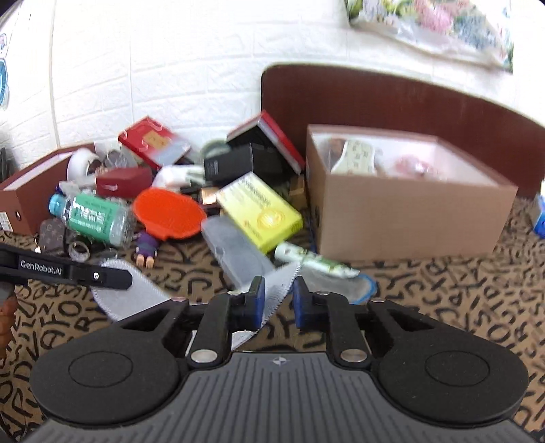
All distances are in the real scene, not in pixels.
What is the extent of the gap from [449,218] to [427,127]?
301 mm

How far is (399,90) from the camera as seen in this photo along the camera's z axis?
0.440 m

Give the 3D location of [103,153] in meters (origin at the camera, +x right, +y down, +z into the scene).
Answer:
(-0.488, -0.185, 0.561)

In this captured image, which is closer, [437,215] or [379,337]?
[379,337]

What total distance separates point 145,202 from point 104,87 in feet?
1.391

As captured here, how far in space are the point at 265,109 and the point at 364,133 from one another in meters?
0.211

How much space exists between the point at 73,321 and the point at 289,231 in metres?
0.294

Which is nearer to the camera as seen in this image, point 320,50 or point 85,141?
point 320,50

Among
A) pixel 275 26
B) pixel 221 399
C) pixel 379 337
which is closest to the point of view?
pixel 221 399

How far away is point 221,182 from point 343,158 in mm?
203

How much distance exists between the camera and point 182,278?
0.286 meters

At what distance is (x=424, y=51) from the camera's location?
402 millimetres

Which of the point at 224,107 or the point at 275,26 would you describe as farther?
the point at 224,107

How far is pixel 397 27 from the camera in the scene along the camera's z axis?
0.363 meters

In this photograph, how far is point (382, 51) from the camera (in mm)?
420

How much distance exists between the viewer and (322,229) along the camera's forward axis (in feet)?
0.958

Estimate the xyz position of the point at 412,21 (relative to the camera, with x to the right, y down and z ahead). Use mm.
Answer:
(277, -415, 355)

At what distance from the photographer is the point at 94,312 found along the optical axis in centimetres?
22.3

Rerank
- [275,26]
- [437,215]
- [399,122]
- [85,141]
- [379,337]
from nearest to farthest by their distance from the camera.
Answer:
[379,337] < [437,215] < [275,26] < [399,122] < [85,141]

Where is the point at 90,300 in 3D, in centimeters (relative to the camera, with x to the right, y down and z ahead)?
(-23.3, 9.8, 23.8)

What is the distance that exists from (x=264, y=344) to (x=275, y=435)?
0.650ft

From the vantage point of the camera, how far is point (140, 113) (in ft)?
1.677

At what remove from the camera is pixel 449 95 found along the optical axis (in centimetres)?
42.4
